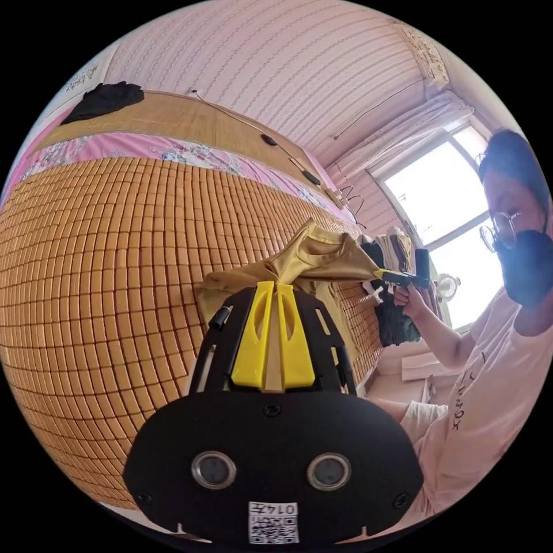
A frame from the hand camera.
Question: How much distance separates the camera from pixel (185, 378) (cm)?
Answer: 22.5 cm.

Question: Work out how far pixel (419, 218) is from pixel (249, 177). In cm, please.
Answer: 206.7 cm.

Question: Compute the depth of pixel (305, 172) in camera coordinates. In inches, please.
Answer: 40.1 in.

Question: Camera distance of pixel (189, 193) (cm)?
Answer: 37.6 cm.

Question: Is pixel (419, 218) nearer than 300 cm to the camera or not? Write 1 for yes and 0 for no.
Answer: 1

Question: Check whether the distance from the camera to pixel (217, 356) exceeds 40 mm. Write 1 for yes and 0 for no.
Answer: 1

